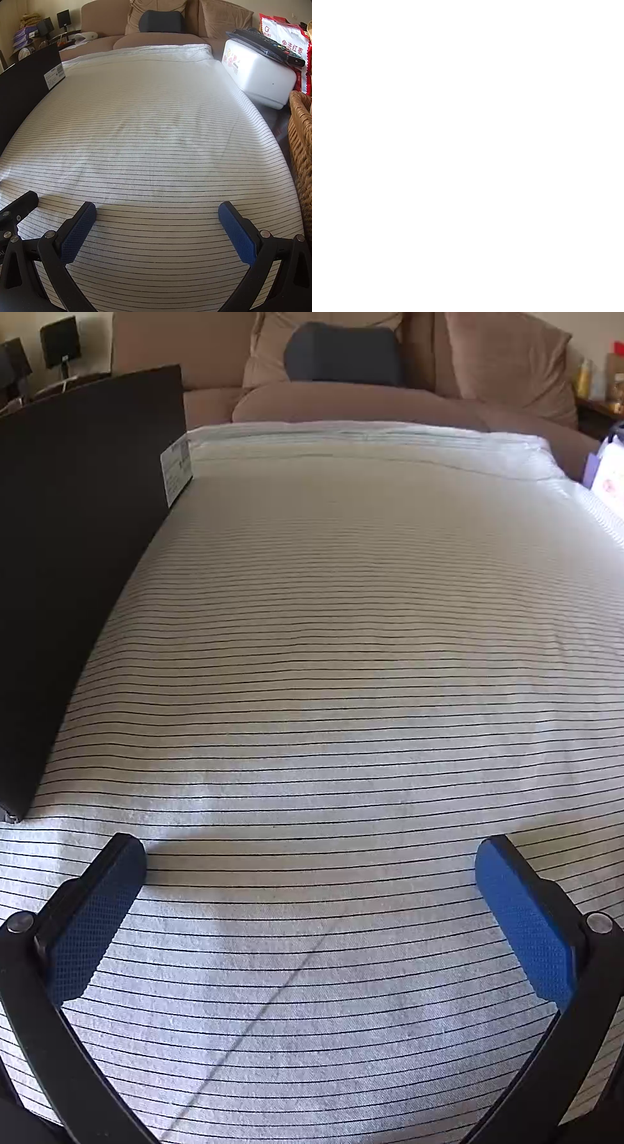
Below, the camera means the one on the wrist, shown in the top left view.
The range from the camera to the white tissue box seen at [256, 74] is 6.7 inches.
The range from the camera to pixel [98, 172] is 5.2 inches.
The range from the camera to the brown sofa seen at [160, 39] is 28.7 inches.
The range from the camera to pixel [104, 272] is 3.1 inches.
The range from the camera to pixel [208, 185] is 4.8 inches.
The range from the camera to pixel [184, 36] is 30.4 inches.
